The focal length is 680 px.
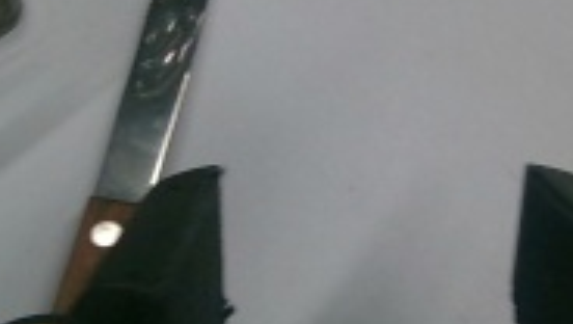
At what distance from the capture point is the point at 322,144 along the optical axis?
0.169m

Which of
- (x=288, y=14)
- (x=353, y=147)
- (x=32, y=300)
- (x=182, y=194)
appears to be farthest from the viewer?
(x=288, y=14)

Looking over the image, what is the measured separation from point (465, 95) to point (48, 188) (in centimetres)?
10.9

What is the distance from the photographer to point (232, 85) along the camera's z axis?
17.6 centimetres

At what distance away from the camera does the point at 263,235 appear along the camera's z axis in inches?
6.03

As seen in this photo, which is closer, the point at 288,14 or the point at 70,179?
the point at 70,179

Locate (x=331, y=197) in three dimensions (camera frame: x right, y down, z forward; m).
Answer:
(0.011, 0.009, 0.160)

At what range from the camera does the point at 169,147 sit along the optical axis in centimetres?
16.4

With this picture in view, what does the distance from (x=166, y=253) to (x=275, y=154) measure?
0.091m

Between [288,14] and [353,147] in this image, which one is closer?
[353,147]

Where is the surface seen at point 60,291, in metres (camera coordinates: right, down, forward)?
(-0.043, 0.025, 0.131)

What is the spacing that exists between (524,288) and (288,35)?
11.2cm

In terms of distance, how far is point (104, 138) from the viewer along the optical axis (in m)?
0.164

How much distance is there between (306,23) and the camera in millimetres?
191

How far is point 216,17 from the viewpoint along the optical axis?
0.189 m

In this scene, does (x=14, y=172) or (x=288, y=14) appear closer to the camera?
(x=14, y=172)

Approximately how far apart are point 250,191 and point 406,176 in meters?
0.039

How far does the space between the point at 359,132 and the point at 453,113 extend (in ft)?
0.088

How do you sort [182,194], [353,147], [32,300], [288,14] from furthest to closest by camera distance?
[288,14] → [353,147] → [32,300] → [182,194]

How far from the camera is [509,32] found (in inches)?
7.79

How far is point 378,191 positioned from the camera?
16.3cm

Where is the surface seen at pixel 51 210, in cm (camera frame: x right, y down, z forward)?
(-5.2, 1.1, 15.2)
